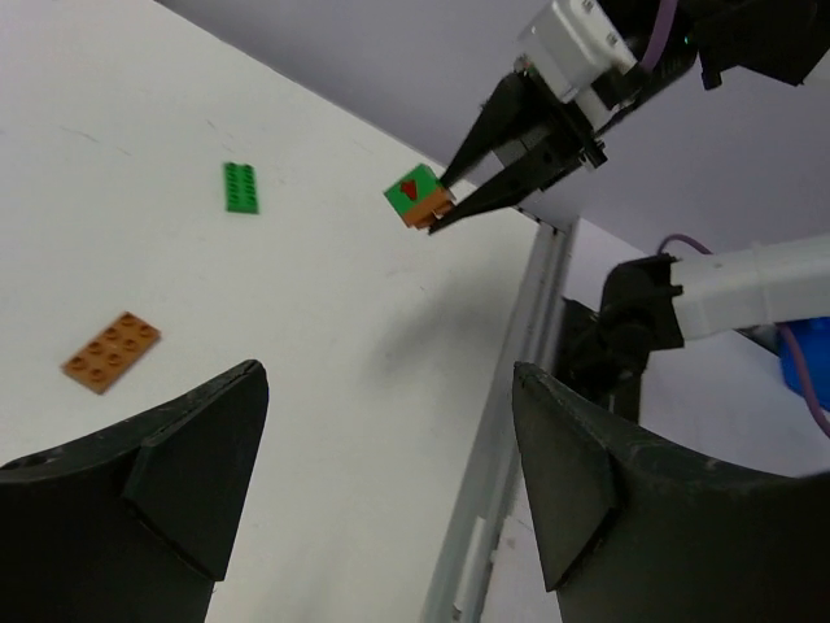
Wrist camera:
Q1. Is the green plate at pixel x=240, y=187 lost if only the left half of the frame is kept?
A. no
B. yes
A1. A

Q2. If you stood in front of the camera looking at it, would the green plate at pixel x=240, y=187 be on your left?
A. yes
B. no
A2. B

